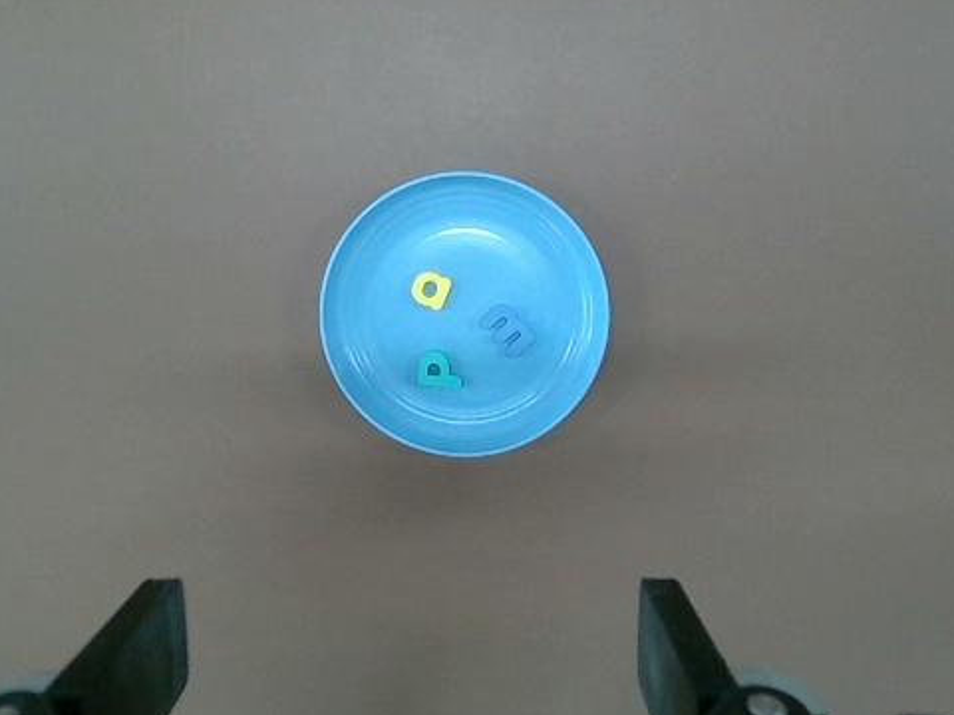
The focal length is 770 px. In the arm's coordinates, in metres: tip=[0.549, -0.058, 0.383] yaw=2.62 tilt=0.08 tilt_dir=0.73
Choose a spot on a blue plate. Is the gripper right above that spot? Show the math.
Blue plate: pixel (464, 294)
Where the gripper would land: (463, 300)
Error right in the image ≈ 0.001 m
Error up in the image ≈ 0.005 m
Image right, in the arm's axes = (cos(yaw), sin(yaw)) = (cos(2.62), sin(2.62)) = (-0.867, 0.498)
Image up, in the arm's axes = (-sin(yaw), cos(yaw)) = (-0.498, -0.867)
Move = error right · image right + error up · image up = 0.001 · (-0.867, 0.498) + 0.005 · (-0.498, -0.867) = (-0.003, -0.004) m
New position = tip + move = (0.549, -0.058) + (-0.003, -0.004) = (0.546, -0.062) m
Length of the move = √((-0.003)² + (-0.004)²) = 0.005 m
Lined up (within 0.02 m)? 0.005 < 0.02, so yes
